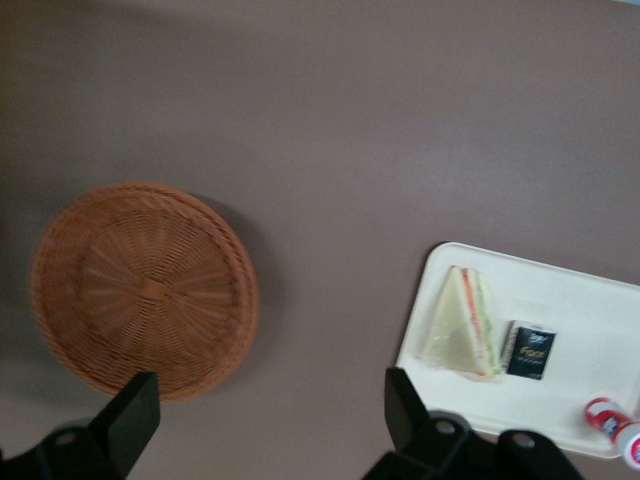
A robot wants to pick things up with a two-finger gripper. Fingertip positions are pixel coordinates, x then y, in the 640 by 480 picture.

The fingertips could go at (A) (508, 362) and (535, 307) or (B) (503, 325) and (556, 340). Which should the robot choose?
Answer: B

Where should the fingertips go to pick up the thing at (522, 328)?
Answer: [[496, 346], [549, 363]]

